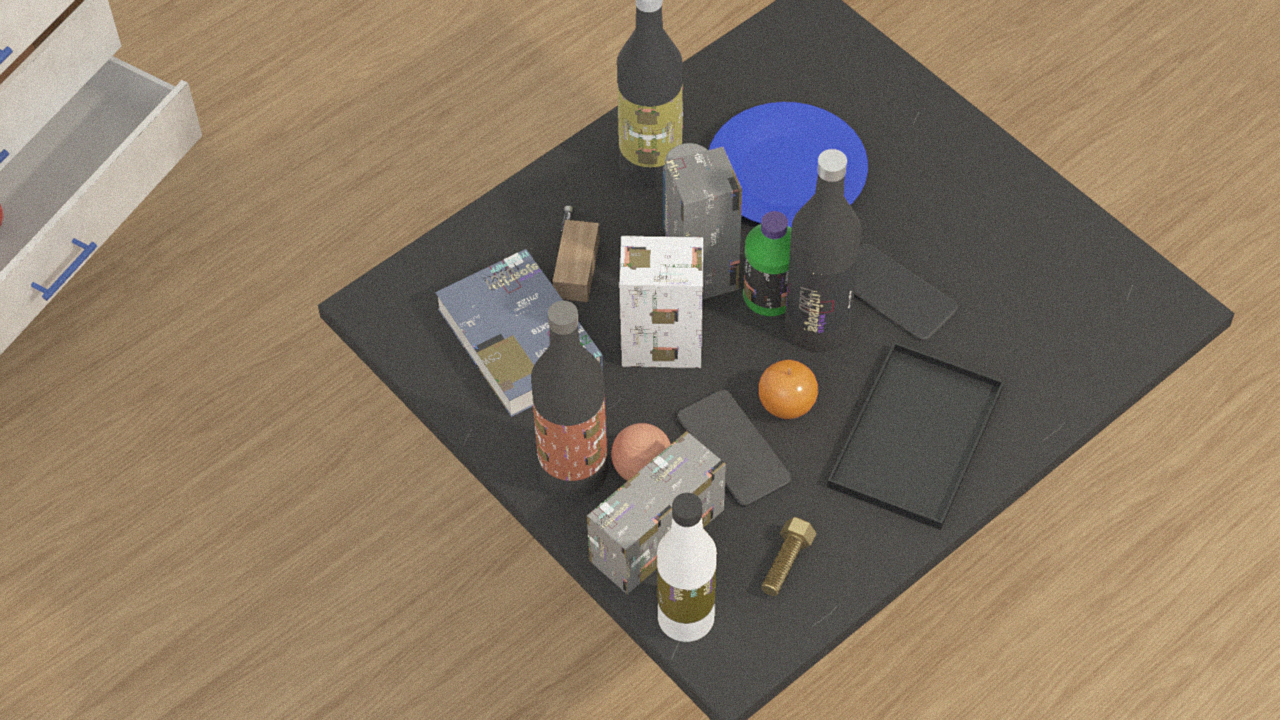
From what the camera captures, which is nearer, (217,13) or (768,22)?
(768,22)

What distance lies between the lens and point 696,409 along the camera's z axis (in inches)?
101.25

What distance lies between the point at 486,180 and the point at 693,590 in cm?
136.3

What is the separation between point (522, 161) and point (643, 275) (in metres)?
1.121

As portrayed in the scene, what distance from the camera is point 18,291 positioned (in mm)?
3180

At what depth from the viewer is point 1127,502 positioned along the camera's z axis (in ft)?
10.538

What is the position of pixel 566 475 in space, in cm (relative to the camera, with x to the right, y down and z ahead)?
(-8.0, 12.5, 247.6)

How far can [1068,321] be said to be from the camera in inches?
104.10

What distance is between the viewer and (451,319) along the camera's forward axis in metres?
2.633

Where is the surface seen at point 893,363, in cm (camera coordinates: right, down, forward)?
(29.0, 0.4, 261.0)

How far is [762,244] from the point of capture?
8.430 feet

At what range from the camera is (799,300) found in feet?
8.387

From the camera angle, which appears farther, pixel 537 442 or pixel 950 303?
pixel 950 303

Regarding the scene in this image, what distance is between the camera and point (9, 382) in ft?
10.988

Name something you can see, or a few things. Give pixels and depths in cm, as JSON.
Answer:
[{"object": "ball", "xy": [637, 448], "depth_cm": 247.8}, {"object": "phone", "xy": [900, 295], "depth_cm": 265.8}]

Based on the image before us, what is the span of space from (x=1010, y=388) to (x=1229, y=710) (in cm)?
71.4

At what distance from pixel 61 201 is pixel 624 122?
107.6 cm

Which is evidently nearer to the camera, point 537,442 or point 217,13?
point 537,442
